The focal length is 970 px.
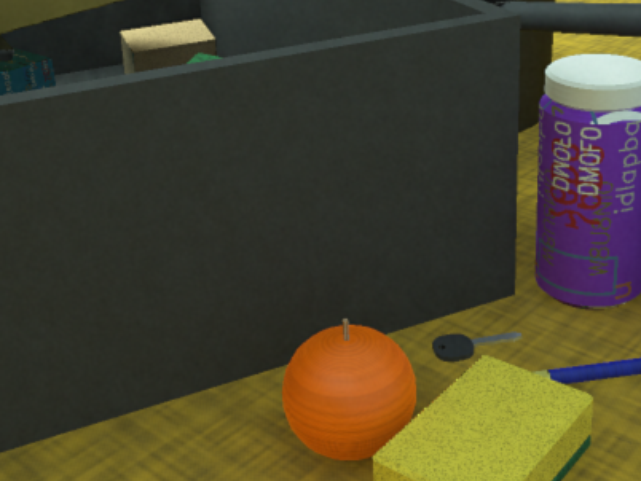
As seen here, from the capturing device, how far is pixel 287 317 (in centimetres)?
51.6

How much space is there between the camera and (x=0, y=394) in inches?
18.49

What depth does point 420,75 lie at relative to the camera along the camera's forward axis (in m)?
0.487

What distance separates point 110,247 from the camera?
1.510 feet

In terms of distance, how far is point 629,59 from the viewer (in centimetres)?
52.4

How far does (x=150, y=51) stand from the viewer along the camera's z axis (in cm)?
85.1

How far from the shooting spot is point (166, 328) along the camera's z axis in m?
0.490

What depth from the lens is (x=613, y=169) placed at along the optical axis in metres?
0.507

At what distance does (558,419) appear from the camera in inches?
16.86
